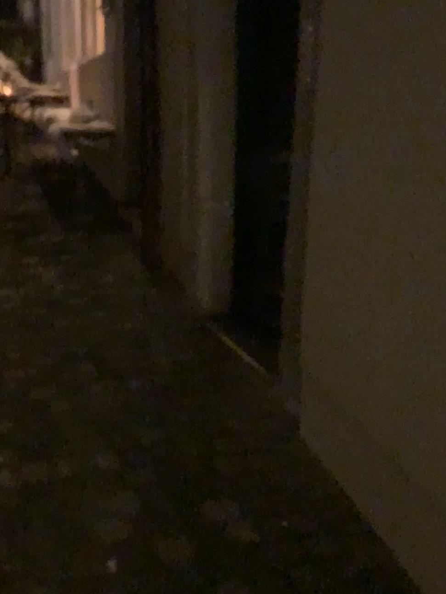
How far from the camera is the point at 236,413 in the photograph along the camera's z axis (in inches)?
105

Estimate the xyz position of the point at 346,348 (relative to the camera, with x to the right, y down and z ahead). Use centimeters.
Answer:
(36, 15, 215)

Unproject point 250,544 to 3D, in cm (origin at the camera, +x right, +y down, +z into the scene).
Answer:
(7, 66, 198)

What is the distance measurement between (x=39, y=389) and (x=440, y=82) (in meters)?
1.83

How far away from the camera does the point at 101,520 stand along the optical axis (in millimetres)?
2058

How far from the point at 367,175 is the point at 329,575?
104cm

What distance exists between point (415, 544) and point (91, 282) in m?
2.57

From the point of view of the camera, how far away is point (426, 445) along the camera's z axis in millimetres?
1778

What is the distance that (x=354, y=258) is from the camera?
2.09 m

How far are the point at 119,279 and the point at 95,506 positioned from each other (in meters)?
2.10

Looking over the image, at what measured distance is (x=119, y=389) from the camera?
111 inches

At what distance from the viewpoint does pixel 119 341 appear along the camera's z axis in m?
3.28

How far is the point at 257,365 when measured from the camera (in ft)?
9.91

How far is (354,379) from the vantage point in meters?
2.12

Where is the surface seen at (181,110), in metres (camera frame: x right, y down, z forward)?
(-0.21, -0.94, 3.79)

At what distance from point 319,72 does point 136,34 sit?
239 centimetres

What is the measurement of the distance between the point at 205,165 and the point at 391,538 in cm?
204

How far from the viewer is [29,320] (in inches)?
136
